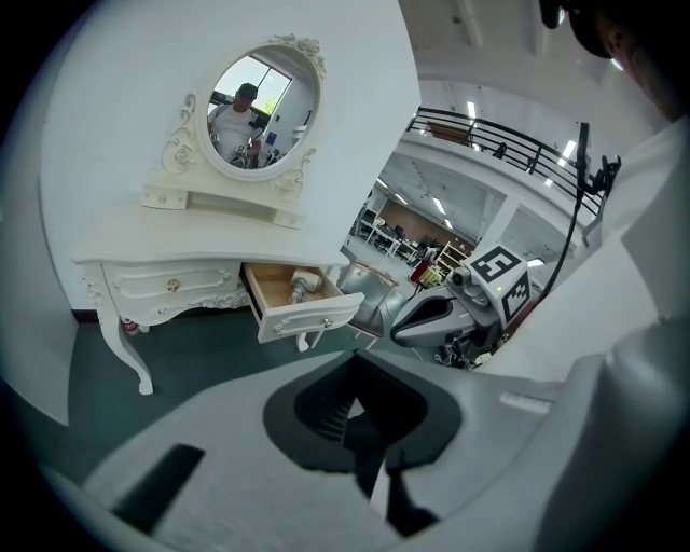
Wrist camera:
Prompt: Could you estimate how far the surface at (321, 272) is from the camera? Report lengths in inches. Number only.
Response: 28.1

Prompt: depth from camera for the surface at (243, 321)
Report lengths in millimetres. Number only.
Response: 1045

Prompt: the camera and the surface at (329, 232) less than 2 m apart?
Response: Yes.

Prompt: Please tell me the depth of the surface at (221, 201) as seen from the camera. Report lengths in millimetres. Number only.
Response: 559

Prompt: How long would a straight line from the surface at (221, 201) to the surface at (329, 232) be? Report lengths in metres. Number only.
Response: 0.751

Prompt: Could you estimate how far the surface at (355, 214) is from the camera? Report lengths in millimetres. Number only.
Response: 1253

